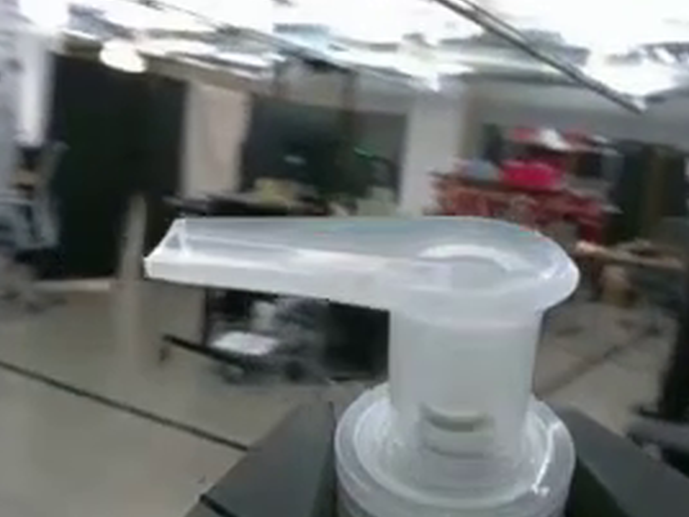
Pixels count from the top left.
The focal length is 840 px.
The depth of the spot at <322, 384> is 420 centimeters.
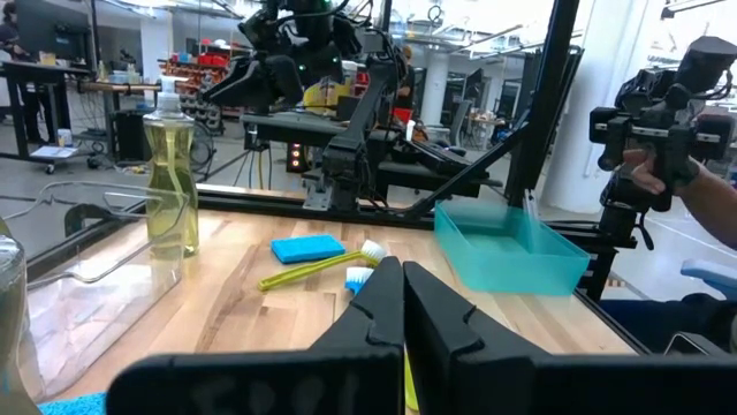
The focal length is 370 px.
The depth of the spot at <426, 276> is 9 centimeters.
